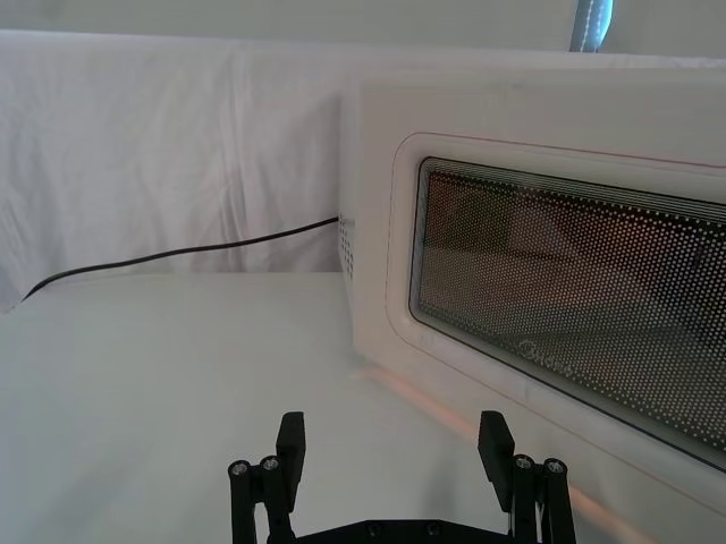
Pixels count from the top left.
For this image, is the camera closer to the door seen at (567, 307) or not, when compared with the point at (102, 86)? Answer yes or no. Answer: Yes.
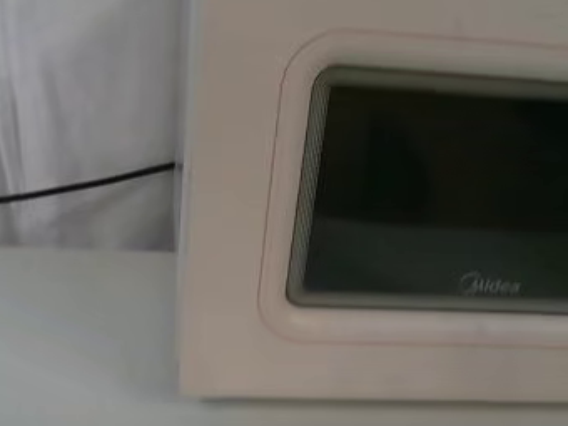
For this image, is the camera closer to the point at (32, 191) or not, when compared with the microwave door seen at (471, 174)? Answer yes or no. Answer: No.
